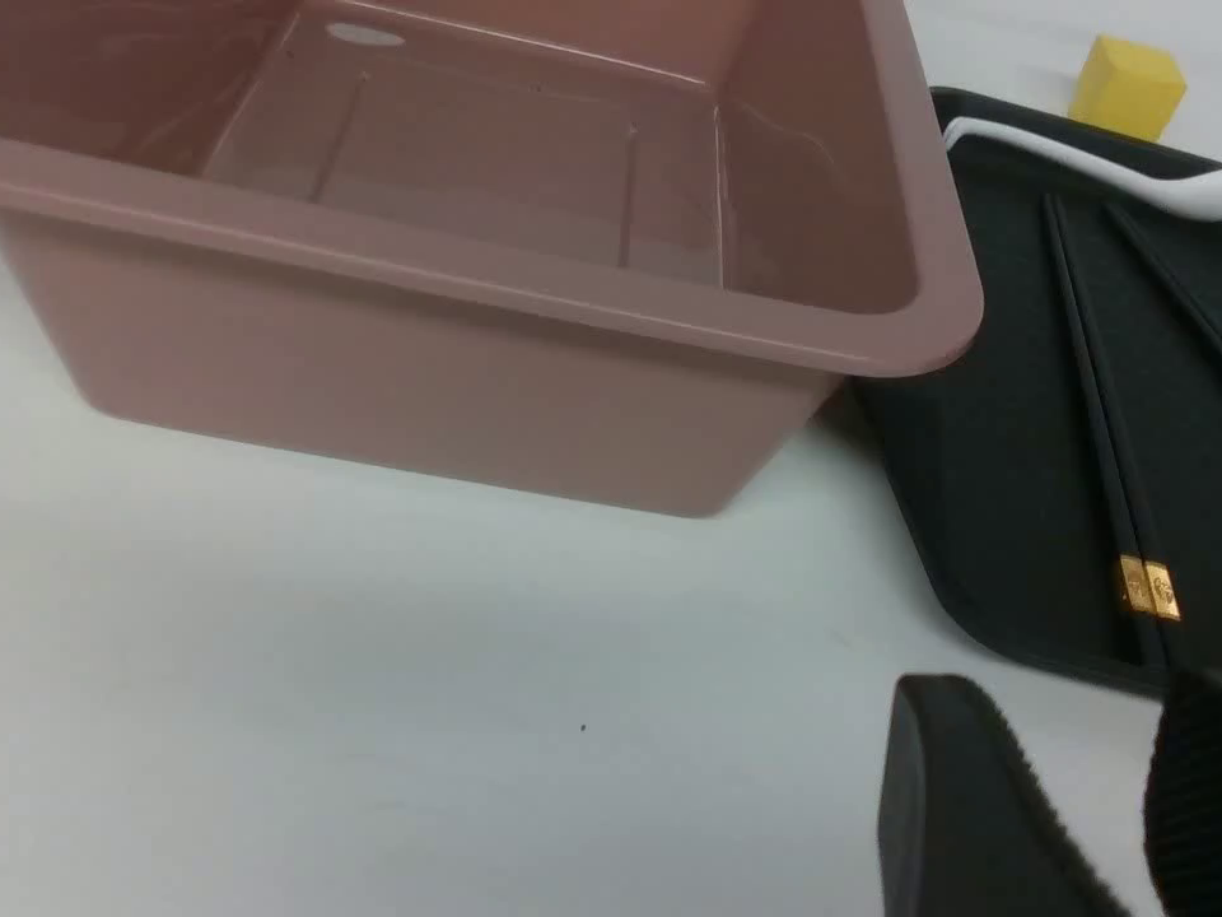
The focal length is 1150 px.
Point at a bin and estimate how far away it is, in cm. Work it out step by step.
Location: (442, 343)
Endpoints: (3, 258), (973, 258)
Size in pixels = 973 - 3 = 970 px
Real size: about 19.7 cm
Distance = focal length * real size / size in pixels = 1150 * 19.7 / 970 = 23.4 cm
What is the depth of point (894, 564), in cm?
30.5
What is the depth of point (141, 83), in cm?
30.8
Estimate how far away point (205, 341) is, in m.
0.244
